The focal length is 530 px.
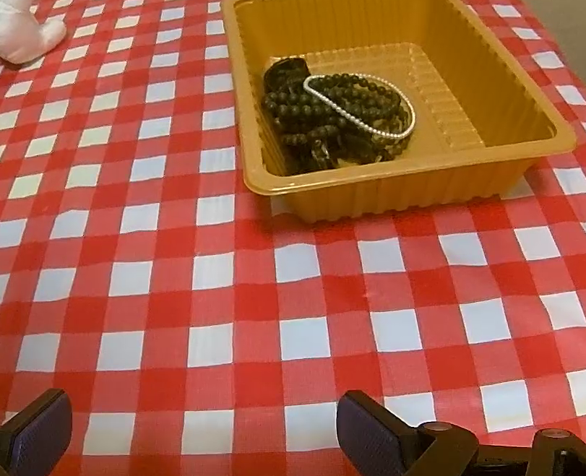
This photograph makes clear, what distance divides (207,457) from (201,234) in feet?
0.51

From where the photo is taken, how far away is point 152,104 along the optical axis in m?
0.47

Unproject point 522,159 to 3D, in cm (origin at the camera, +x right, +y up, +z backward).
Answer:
(14.2, 4.8, -30.9)

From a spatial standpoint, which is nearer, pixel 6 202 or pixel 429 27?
pixel 6 202

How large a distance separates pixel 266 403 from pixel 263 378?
15mm

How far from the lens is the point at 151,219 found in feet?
1.23

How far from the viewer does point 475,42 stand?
0.40 meters

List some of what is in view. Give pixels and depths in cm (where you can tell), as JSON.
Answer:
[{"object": "orange plastic tray", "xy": [516, 109], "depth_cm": 35.8}, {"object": "white pearl strand", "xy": [411, 111]}]

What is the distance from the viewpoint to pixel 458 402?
0.892ft

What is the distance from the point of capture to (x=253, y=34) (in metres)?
0.48

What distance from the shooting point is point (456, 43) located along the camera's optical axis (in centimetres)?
43.4

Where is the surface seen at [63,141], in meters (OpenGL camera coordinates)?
(-0.202, 0.089, -0.448)

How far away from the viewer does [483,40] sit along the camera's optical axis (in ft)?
1.29

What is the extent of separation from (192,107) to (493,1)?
15.01 inches

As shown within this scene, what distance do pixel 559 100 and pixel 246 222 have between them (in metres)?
0.31

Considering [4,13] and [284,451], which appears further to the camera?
[4,13]

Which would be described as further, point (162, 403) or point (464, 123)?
point (464, 123)

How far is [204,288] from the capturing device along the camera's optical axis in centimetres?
33.2
